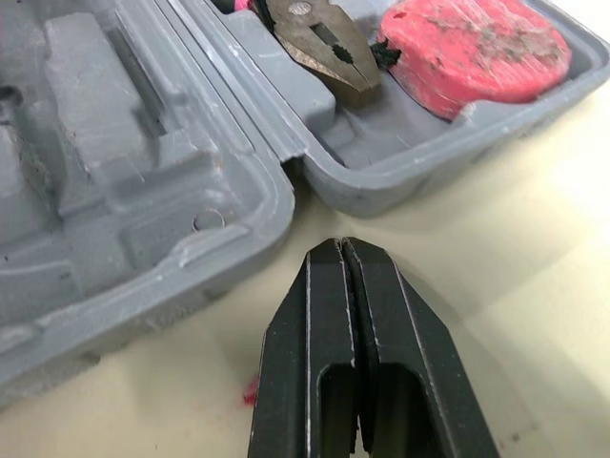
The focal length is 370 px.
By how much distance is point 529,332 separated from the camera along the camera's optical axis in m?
0.098

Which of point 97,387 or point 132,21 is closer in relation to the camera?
point 97,387

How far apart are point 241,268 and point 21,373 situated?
4.2 cm

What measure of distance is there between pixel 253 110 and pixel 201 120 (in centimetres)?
1.5

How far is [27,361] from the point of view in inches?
2.51

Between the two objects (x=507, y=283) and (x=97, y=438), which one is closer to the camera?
(x=97, y=438)

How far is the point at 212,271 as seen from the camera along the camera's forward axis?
75mm

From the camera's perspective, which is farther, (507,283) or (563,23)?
(563,23)

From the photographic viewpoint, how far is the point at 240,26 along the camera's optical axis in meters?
0.120

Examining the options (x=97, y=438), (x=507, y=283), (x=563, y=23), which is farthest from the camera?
(x=563, y=23)

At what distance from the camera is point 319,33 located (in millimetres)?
123

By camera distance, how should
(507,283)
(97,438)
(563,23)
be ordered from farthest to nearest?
(563,23), (507,283), (97,438)

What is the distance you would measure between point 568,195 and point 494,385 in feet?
0.229

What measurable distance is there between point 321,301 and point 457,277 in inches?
2.02

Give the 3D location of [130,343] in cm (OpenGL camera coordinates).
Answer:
(-4.2, -2.7, -8.7)

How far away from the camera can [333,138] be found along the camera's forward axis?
0.111 meters

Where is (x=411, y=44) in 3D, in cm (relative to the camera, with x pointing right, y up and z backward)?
(3.3, 5.9, -12.0)

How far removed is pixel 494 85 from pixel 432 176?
0.038 meters

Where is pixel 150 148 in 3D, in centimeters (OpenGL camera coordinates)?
(-4.0, 2.0, -9.6)

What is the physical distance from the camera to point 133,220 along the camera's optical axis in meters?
0.096

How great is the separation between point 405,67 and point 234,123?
0.212ft

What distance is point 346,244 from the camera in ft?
0.317

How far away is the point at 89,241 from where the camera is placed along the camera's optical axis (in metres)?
0.093
